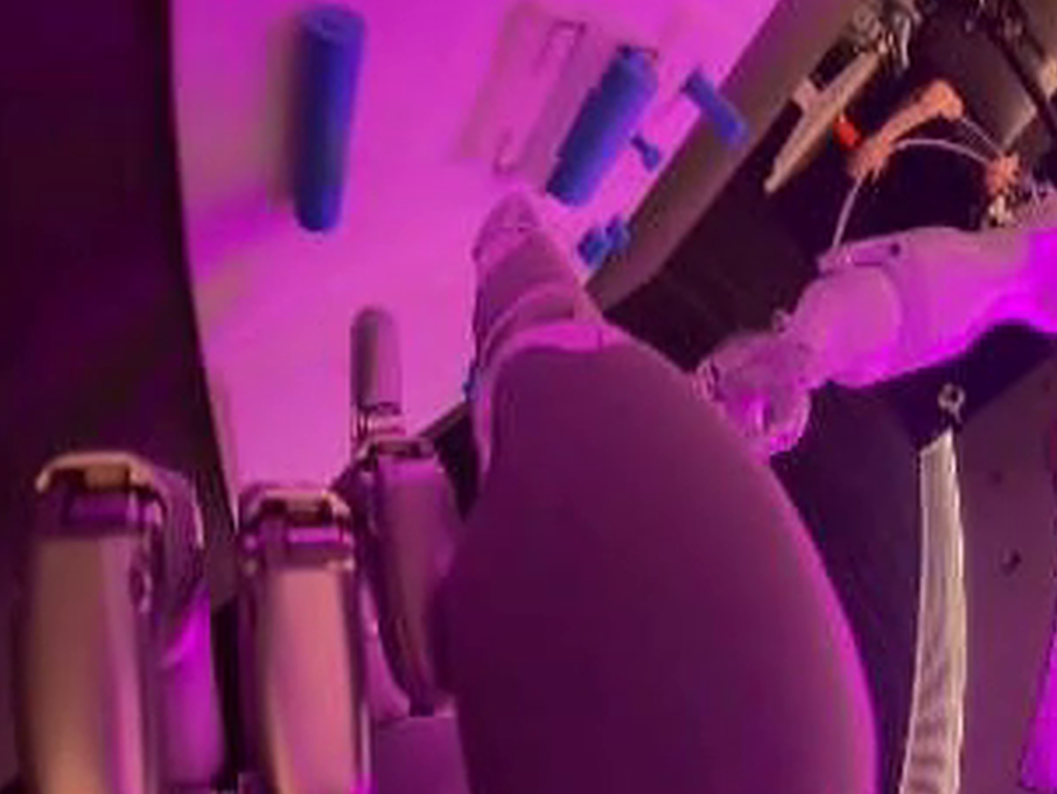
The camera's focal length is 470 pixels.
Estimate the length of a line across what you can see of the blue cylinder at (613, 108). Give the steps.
True size ≈ 6.4 cm
Opposite edges: (557, 198), (646, 56)
Size in the image = sqrt((646 - 557)^2 + (198 - 56)^2) = 168 px
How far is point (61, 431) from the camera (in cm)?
12.1
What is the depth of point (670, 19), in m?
0.19
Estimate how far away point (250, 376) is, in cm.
17.7
